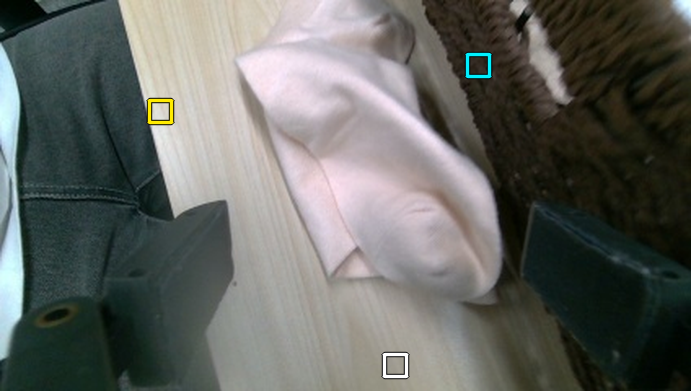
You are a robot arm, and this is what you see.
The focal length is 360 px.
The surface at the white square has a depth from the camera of 16.1 cm.
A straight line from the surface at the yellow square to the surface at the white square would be 17.8 cm long.
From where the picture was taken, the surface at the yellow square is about 19.3 cm away.
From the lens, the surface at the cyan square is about 15.6 cm away.
